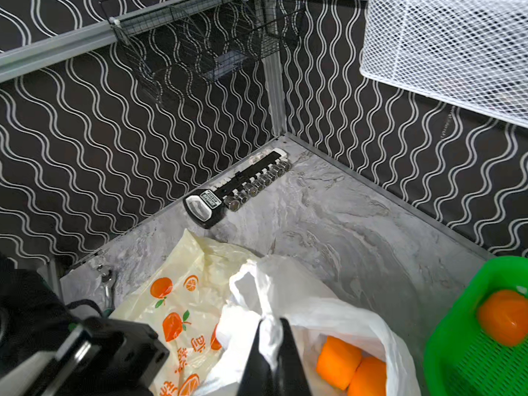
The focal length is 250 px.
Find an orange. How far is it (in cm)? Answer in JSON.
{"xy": [508, 315], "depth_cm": 36.3}
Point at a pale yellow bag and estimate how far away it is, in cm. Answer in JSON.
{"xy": [179, 302], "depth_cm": 48.8}
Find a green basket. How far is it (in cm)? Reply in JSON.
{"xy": [488, 381], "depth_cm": 36.5}
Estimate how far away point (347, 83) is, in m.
0.602
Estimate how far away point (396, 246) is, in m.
0.529
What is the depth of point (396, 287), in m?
0.474
